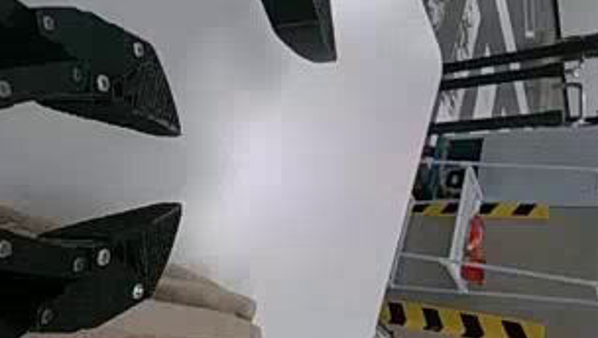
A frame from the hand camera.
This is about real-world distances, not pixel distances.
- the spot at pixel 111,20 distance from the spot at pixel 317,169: 8.9 inches
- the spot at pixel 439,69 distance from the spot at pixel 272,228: 19.3 inches
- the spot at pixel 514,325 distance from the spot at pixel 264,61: 75.7 inches
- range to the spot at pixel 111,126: 10.1 inches
